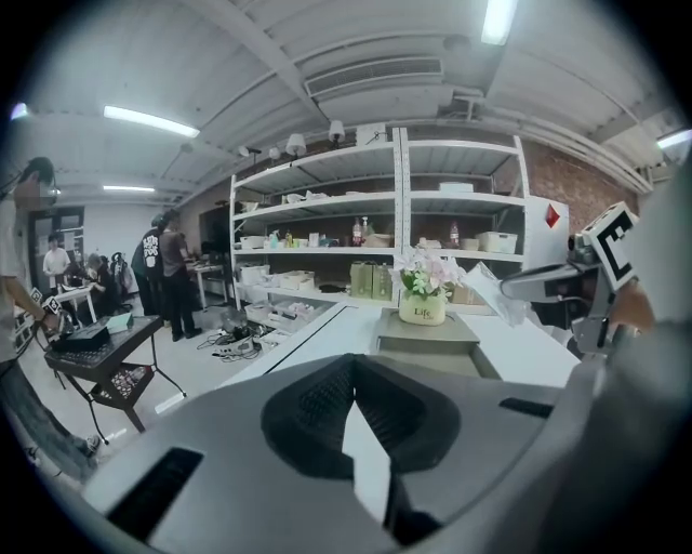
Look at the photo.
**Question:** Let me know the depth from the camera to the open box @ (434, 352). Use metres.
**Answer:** 0.329 m

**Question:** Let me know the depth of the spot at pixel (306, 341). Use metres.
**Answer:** 0.412 m

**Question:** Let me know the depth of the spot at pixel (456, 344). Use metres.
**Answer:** 0.310 m

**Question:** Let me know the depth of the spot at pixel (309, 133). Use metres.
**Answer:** 1.720 m

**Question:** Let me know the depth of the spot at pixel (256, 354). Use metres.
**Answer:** 1.450 m

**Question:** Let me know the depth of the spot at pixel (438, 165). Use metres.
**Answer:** 1.274 m

